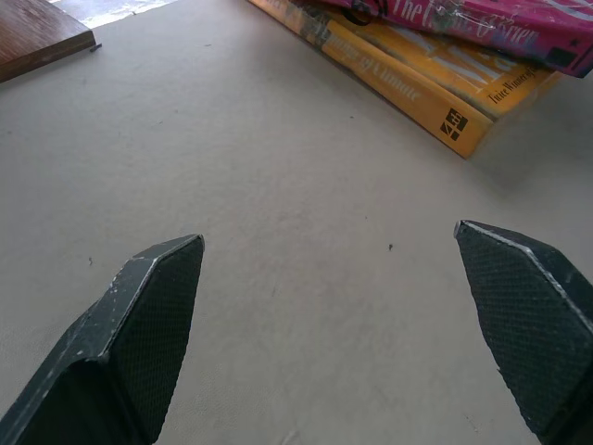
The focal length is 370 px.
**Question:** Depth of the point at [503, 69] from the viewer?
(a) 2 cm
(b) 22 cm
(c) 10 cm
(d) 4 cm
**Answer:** (b) 22 cm

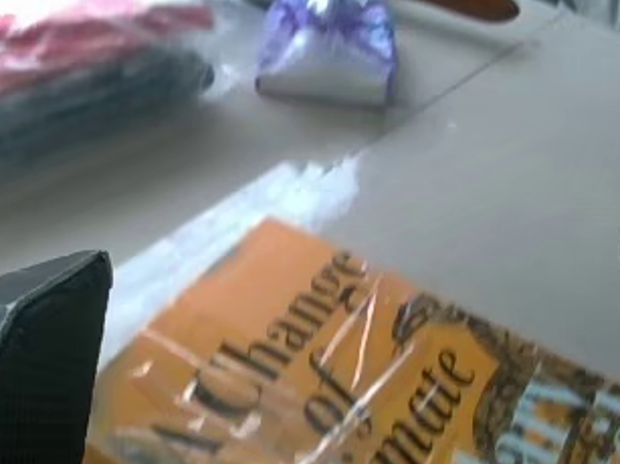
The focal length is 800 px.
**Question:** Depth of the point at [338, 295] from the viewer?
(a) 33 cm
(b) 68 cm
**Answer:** (a) 33 cm

